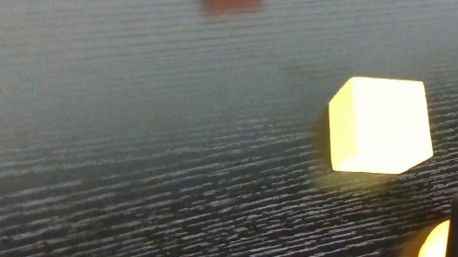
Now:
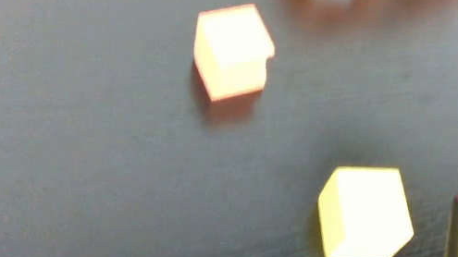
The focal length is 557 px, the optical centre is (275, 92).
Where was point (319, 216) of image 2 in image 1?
[328, 123]
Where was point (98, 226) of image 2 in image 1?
[81, 121]
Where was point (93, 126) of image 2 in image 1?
[76, 6]
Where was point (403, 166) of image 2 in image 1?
[428, 74]
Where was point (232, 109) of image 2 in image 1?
out of view
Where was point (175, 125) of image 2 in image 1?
[170, 11]
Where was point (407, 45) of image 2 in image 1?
out of view
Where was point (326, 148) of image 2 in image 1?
[341, 47]
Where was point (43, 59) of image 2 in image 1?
out of view
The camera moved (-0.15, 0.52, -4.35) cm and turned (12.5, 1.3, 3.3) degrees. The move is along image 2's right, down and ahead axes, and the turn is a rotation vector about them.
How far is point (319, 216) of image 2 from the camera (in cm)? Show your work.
Same point in image 1: (328, 123)
Lens distortion: small
Corrected for the turn = (328, 123) rotated by (-12.5, -1.3, -3.3) degrees = (322, 245)
Parallax in y = 245 − 216 = 29 px
Pixels from centre = 245 − 92 = 153 px
Depth = (focal length × move down − pixels from centre × move ahead) / parallax = (557 × 0.52 − 153 × (-4.35)) / 29 = (289.64 − (-665.55)) / 29 = 955.19 / 29 = 32.9 cm
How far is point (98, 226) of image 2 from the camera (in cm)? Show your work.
Same point in image 1: (81, 121)
Lens distortion: small
Corrected for the turn = (81, 121) rotated by (-12.5, -1.3, -3.3) degrees = (65, 259)
Parallax in x = 65 − 98 = -33 px
Pixels from centre = 65 − 275 = -210 px
Depth = (focal length × move right − pixels from centre × move ahead) / parallax = (557 × (-0.15) − (-210) × (-4.35)) / (-33) = (-83.55 − 913.5) / (-33) = -997.05 / (-33) = 30.2 cm
